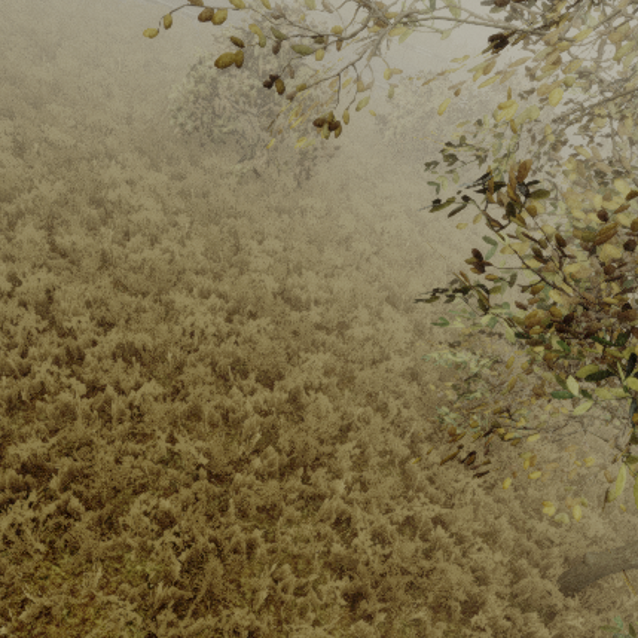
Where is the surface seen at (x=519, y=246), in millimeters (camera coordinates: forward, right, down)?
(3829, 1624, -571)

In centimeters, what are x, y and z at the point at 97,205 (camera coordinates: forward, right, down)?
(1017, -439, -218)

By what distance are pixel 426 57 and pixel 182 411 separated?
1256 inches

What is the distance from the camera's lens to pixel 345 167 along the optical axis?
14888 mm

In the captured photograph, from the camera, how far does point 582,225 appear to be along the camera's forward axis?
314 centimetres

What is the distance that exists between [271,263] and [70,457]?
5156 mm

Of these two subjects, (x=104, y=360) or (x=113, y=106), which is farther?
(x=113, y=106)

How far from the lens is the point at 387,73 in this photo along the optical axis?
7.95 ft

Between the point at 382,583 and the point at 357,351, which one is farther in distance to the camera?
the point at 357,351

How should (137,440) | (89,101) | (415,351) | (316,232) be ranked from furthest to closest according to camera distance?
1. (89,101)
2. (316,232)
3. (415,351)
4. (137,440)

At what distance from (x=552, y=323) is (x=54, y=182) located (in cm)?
1029

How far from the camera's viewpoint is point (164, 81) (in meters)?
16.2

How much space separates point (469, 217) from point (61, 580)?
13.4 m

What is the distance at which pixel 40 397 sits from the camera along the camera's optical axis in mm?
6477

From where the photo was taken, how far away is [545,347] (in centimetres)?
292

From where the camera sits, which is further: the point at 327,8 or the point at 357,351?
the point at 357,351

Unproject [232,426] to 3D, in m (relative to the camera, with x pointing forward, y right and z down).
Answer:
(6.85, -1.24, 1.58)

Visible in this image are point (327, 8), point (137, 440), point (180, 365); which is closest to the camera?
point (327, 8)

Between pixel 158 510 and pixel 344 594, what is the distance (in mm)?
2404

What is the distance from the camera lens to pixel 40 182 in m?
10.2

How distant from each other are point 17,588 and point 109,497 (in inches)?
48.0

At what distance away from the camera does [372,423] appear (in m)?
6.87

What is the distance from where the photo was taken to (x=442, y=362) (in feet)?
19.2
